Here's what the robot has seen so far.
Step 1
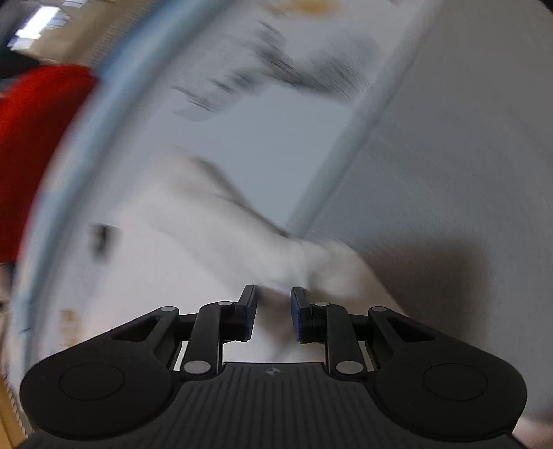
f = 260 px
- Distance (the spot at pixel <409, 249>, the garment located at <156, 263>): 227 mm
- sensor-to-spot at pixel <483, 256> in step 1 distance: 133 mm
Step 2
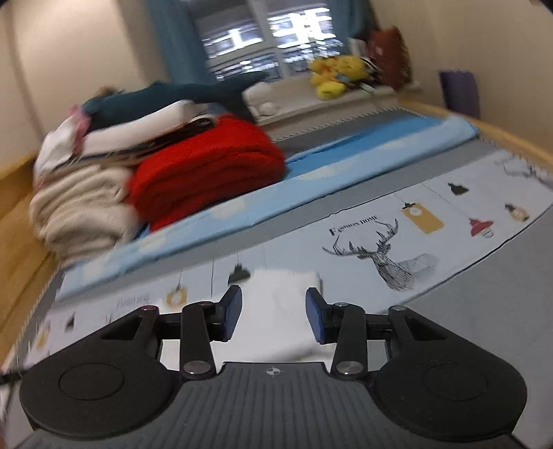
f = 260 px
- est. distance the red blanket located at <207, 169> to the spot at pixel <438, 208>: 693 mm
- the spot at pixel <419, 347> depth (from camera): 59 mm
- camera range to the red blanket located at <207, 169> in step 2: 818 mm
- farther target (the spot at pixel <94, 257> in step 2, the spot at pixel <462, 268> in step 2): the spot at pixel <94, 257> in step 2
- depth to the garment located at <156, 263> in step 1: 242 mm
